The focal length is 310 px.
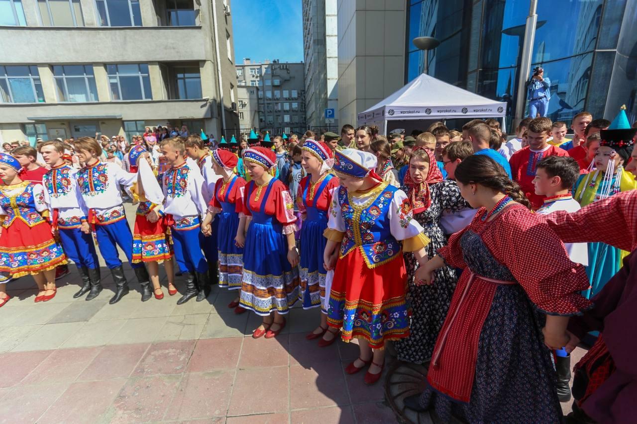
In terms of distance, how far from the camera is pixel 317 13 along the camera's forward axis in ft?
102

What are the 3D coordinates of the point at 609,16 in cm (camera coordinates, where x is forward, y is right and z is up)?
(856, 816, 548)

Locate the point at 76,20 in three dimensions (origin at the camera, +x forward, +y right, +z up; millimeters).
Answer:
(18375, -14520, 11514)

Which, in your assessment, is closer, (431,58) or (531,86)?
(531,86)

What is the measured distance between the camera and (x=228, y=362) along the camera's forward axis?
2.91 meters

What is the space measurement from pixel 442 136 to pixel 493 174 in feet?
8.39

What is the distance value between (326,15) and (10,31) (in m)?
21.4

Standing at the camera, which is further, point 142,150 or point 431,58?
point 431,58

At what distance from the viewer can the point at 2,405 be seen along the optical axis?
2.52 metres

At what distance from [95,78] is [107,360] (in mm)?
22134

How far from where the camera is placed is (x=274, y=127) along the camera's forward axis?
236ft

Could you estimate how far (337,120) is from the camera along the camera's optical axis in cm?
2814

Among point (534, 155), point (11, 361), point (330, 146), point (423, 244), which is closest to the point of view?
point (423, 244)

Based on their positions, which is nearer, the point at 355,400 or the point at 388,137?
the point at 355,400

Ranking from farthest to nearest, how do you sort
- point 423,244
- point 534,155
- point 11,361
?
point 534,155, point 11,361, point 423,244

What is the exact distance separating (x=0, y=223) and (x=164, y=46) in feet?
61.0

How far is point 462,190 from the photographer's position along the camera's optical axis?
175 cm

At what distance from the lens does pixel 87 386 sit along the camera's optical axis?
2674 millimetres

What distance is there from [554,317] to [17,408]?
384 centimetres

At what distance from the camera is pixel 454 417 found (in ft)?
6.93

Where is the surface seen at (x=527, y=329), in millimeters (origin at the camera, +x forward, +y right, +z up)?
(1634, 1116, -628)

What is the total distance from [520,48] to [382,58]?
19.4 feet

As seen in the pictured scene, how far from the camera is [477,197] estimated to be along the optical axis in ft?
5.50
